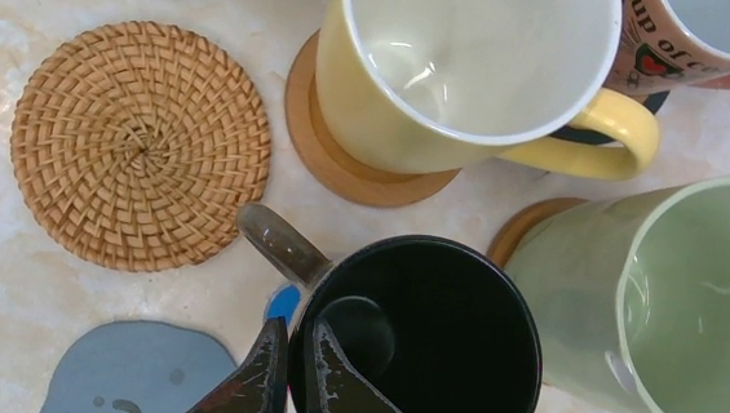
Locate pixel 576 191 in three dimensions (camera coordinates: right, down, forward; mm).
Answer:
(103, -7, 284)

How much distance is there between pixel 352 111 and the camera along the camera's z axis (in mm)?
185

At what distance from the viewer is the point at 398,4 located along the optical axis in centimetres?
23.4

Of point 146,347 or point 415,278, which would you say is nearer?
point 415,278

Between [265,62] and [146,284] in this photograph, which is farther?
[265,62]

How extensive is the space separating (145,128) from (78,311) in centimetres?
8.3

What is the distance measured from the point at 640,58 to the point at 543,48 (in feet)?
0.166

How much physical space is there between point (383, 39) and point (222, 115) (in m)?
0.080

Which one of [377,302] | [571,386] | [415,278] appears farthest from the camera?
[571,386]

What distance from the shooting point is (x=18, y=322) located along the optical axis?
8.59 inches

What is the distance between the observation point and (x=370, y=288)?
0.183 meters

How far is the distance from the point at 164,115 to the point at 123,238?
55 millimetres

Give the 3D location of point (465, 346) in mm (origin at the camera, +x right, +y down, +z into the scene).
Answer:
(30, 43, 171)

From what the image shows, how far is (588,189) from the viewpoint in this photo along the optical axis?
11.25 inches

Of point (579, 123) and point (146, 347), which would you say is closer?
point (579, 123)

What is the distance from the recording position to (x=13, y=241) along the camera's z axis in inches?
8.69

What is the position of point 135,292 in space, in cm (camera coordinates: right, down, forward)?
(-9.9, 3.7, 23.0)

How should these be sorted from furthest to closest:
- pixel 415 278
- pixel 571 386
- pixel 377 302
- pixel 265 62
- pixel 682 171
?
pixel 682 171, pixel 265 62, pixel 571 386, pixel 377 302, pixel 415 278

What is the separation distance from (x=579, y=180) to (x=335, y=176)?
12.3cm

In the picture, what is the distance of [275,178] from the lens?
250 millimetres

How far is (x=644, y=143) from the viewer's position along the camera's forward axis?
0.179m

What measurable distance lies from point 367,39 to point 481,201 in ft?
0.301

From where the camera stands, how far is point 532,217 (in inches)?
10.73
